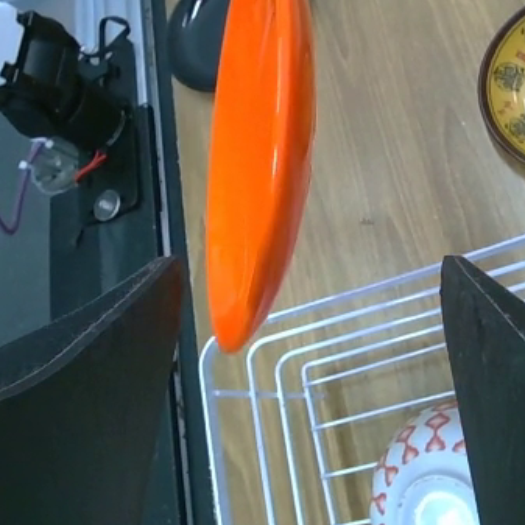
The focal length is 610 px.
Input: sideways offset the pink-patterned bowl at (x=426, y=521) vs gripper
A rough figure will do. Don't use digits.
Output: Right by two inches
